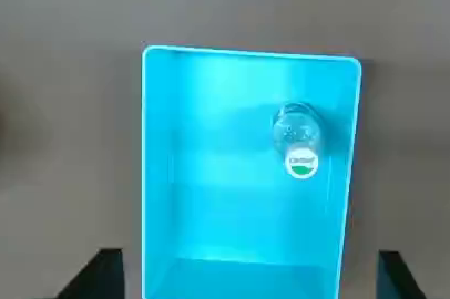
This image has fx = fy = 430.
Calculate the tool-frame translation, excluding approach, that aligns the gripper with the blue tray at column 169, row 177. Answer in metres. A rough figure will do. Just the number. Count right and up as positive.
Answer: [-0.14, -0.08]
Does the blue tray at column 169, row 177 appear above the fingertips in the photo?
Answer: yes
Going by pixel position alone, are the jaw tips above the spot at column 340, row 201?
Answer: no
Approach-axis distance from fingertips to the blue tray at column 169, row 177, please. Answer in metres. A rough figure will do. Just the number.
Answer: 0.42
